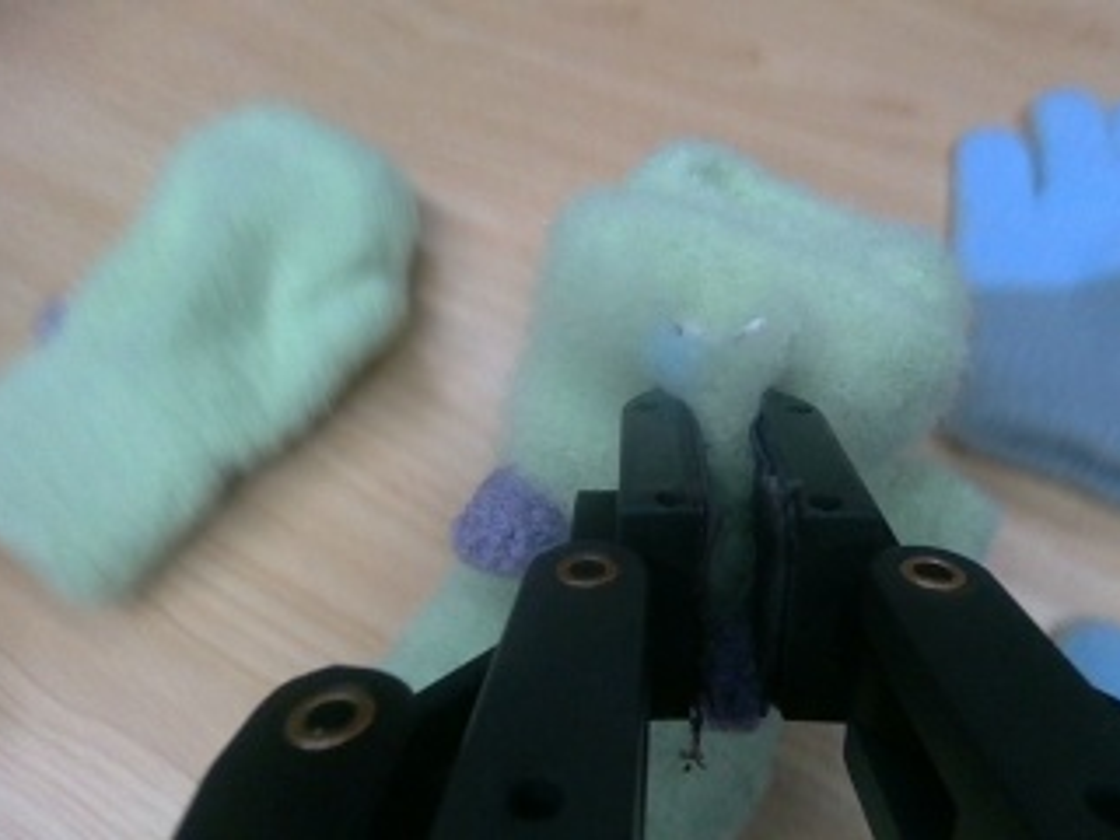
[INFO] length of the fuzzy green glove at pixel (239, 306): 109 millimetres
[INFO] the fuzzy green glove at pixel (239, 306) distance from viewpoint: 164 millimetres
